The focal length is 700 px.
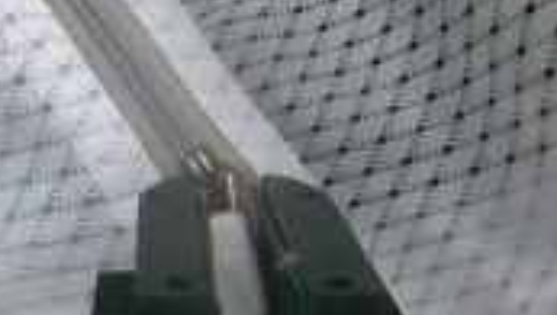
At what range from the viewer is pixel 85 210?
0.386ft

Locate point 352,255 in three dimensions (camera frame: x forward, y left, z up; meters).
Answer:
(0.086, -0.008, -0.012)

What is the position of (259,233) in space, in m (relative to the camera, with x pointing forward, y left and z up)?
(0.100, 0.003, -0.011)

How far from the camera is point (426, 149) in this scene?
162 millimetres

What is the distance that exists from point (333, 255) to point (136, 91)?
53 millimetres

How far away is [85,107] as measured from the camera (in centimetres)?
11.9

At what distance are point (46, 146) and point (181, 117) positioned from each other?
0.080 ft

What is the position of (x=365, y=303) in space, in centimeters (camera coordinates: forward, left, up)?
(7.8, -0.9, -1.6)

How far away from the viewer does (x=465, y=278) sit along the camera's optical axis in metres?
0.158

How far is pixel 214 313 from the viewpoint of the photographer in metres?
0.077

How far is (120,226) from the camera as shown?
11.7cm

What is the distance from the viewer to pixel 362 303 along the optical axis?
7.8cm

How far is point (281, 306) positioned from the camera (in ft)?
0.284

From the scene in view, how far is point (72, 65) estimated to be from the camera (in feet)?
0.393
